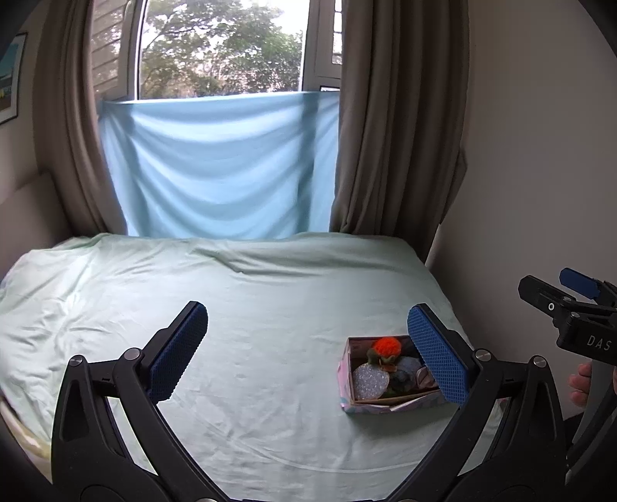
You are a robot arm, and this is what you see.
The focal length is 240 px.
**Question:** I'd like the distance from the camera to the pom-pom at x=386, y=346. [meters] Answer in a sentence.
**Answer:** Relative to the camera, the pom-pom at x=386, y=346 sits at a depth of 0.473 m.

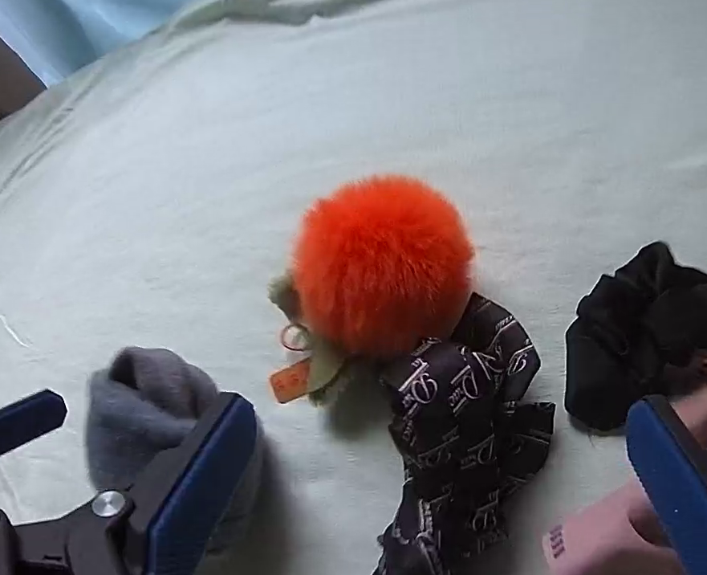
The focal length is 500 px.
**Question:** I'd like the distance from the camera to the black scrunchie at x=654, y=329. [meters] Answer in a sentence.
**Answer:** Relative to the camera, the black scrunchie at x=654, y=329 sits at a depth of 0.143 m.

